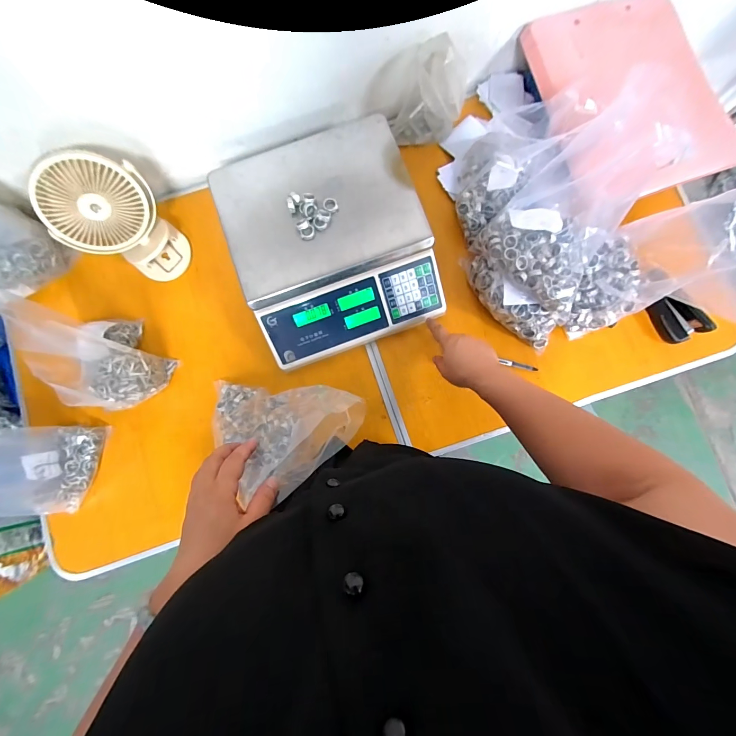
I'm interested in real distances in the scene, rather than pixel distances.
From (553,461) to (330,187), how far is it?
1.528ft

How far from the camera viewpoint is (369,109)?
57.8 centimetres

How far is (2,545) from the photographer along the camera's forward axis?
1009 millimetres

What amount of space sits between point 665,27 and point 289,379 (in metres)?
0.79

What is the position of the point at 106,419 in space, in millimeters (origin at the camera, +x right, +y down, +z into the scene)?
(-451, 89, 578)

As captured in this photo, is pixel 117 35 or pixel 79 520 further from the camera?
pixel 79 520

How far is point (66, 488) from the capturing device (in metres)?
0.53

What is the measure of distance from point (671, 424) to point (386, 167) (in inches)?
54.01

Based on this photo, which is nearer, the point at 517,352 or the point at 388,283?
the point at 388,283

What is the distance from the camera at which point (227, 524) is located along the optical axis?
0.983 feet

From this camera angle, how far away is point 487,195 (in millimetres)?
561

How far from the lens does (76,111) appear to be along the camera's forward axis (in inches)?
18.94

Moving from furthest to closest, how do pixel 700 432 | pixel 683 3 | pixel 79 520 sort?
pixel 700 432, pixel 683 3, pixel 79 520

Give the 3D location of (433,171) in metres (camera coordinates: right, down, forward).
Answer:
(0.119, -0.353, 0.605)

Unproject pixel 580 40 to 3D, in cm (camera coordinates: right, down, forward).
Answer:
(32.0, -49.4, 50.6)

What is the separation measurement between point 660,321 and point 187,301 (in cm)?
80.4

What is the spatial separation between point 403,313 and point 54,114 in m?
0.57

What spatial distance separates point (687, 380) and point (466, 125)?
1.24m

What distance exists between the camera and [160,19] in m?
0.48

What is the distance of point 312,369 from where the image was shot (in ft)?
1.89

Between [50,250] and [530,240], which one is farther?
[50,250]

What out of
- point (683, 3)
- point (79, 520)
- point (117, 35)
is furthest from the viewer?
point (683, 3)

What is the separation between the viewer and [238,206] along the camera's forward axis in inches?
19.70
